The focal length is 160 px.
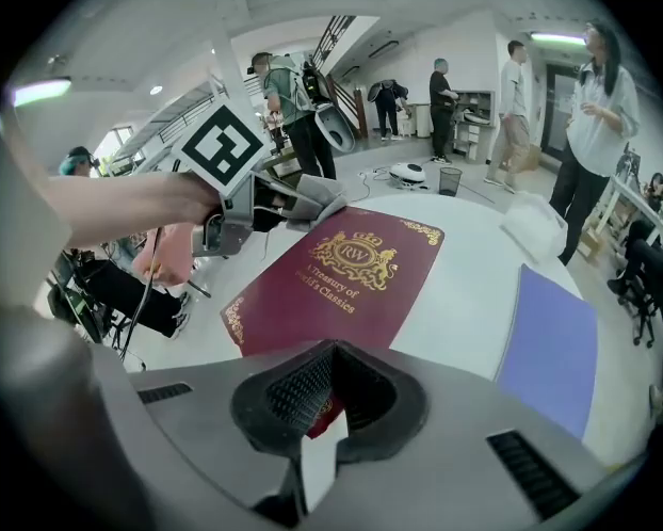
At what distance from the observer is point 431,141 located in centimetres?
227.5

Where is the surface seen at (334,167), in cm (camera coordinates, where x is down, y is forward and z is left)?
(-108.4, 163.1, -2.5)

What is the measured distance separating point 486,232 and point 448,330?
0.599ft

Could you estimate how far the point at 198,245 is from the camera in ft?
0.53

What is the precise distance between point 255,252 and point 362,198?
1.30 meters

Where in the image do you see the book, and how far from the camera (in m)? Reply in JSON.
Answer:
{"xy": [344, 272], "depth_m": 0.156}

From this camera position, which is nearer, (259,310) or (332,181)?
(259,310)

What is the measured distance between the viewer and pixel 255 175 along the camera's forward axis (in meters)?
0.14

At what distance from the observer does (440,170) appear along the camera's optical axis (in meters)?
1.30

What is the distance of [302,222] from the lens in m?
0.23

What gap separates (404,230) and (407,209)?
0.436ft

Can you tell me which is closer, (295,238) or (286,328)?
(286,328)

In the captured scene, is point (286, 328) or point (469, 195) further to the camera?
point (469, 195)

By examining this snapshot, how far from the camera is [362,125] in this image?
3282 mm

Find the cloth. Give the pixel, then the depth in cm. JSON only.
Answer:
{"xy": [313, 199], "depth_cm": 22.4}

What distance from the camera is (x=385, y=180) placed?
6.329ft

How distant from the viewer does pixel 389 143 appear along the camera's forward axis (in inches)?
96.03

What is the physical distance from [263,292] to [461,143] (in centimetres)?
372.7

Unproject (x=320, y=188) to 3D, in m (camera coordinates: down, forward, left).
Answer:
(-0.110, 0.217, 0.016)
